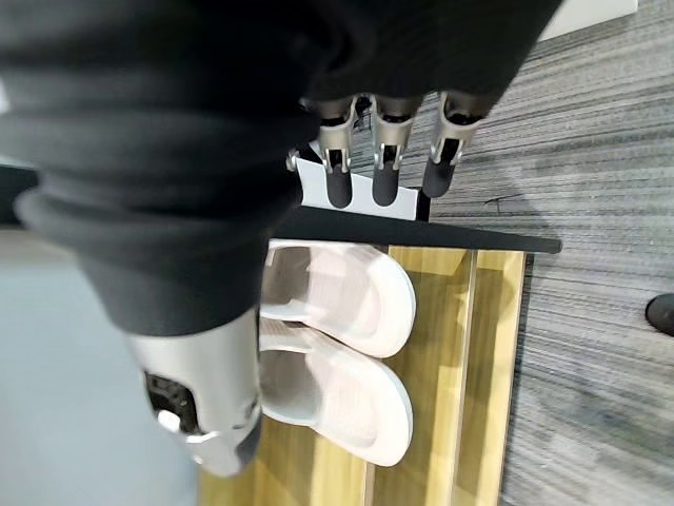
What depth would a depth sensor at the camera report for the spot at (569,394)?
Depth: 57.4 cm.
Who's closer to the camera, the spot at (411,100) or the spot at (390,454)?
It's the spot at (411,100).
Can you tell me which is farther away, the spot at (506,132) or the spot at (339,480)?
My answer is the spot at (506,132).
Which is at less depth: the spot at (197,212) or the spot at (551,472)?
The spot at (197,212) is in front.
What's the as-the-crow-flies distance from the spot at (551,472) to the spot at (411,100)?
I get 75.1 cm.
What's the 3D distance the spot at (506,132) to the spot at (197,212)?
Looks like 74.7 cm.
